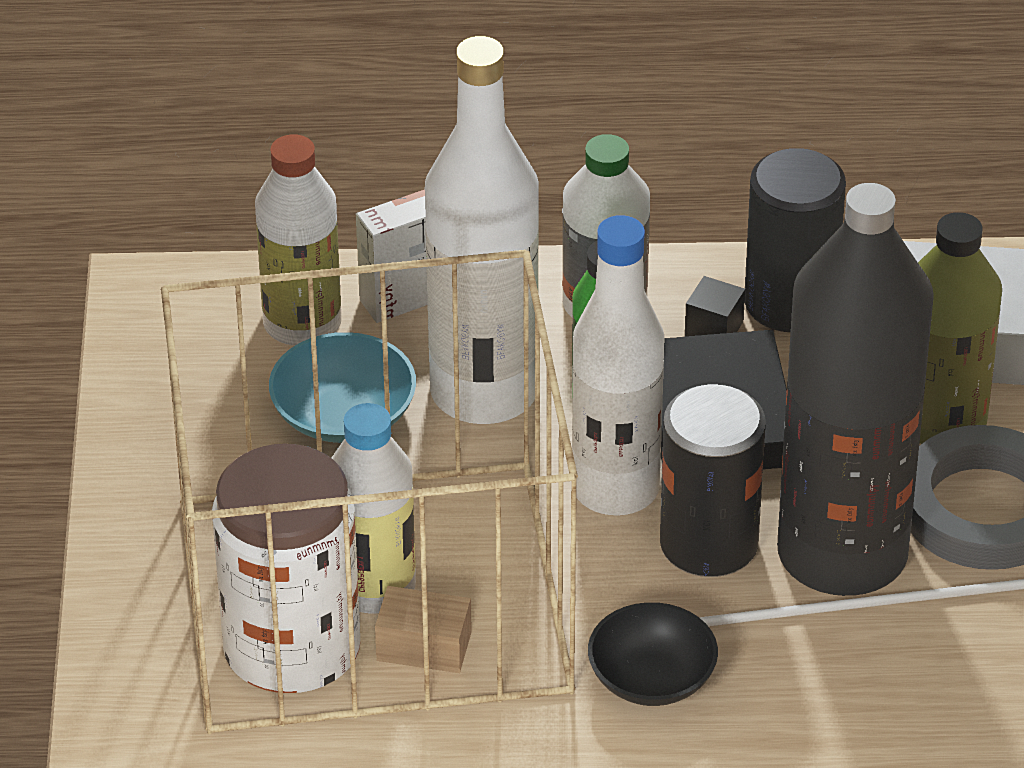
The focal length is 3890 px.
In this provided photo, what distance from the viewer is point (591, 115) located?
13.463 feet

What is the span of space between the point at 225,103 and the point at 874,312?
5.950 ft

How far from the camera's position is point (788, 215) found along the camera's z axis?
2671 millimetres

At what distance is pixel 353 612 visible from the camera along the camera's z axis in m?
2.493

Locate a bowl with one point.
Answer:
(652, 653)

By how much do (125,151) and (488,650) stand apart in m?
1.631

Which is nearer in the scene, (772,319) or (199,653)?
(199,653)

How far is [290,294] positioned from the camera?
271.0cm

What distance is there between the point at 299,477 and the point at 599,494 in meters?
0.258

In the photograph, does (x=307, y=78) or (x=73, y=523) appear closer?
(x=73, y=523)

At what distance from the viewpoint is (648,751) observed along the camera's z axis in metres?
2.475

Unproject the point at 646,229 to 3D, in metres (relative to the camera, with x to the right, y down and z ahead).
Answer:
(0.094, -0.108, 2.715)

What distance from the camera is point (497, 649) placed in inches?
97.25

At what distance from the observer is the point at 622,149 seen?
2.678m

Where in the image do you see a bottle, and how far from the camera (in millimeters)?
[618, 379], 2535 millimeters

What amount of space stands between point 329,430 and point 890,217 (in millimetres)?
482

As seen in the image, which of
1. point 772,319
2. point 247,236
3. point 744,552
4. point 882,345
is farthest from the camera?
point 247,236

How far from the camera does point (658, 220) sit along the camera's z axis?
13.070ft

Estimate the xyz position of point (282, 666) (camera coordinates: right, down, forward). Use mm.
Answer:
(-147, 181, 2486)
